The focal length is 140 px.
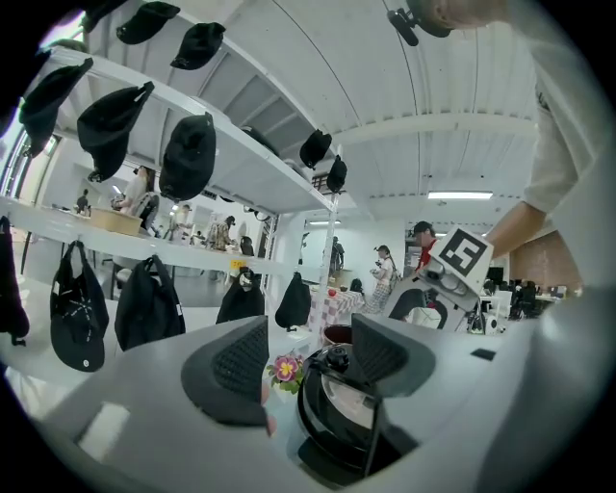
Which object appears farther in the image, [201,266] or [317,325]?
[317,325]

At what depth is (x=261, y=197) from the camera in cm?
95.3

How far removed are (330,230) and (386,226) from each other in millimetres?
3894

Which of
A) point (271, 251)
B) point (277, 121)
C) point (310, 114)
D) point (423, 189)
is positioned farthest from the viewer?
point (423, 189)

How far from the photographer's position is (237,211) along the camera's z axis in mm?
3665

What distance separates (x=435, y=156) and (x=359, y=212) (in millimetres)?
2758

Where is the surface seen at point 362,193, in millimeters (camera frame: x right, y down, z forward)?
(1215, -1187, 3181)

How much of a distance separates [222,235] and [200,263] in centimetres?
310.7

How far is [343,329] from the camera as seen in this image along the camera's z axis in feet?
2.019

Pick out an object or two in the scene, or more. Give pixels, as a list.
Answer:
- cooker (333, 432)

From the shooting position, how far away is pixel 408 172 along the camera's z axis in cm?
223.2

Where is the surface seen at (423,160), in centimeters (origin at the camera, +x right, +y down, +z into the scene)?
(184.2, -136.8, 183.0)

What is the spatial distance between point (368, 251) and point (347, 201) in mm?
1627

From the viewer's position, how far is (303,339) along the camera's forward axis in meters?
0.728

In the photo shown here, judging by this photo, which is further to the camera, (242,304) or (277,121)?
(277,121)

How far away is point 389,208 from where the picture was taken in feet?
11.987

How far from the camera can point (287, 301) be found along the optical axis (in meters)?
0.597

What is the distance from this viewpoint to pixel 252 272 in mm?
465
